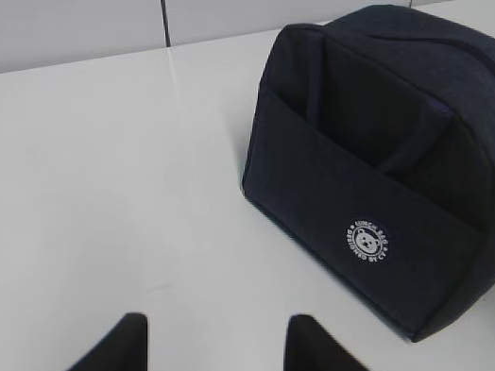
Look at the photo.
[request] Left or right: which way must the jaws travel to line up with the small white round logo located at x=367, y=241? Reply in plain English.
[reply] Right.
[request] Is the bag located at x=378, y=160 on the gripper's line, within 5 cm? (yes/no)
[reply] No
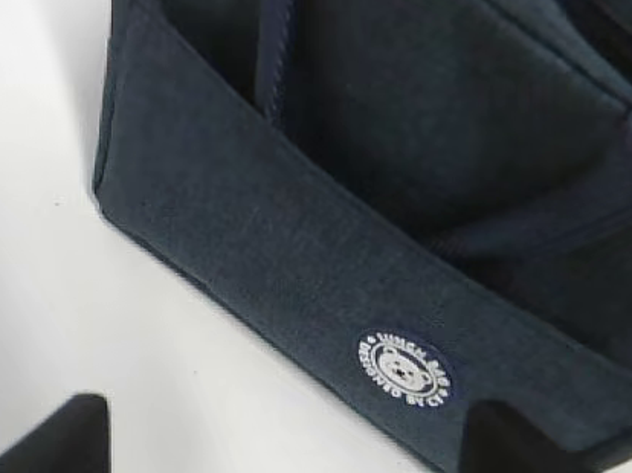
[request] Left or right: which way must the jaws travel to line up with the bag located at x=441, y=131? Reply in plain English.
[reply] Right.
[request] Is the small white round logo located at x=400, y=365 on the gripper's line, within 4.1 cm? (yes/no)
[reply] No
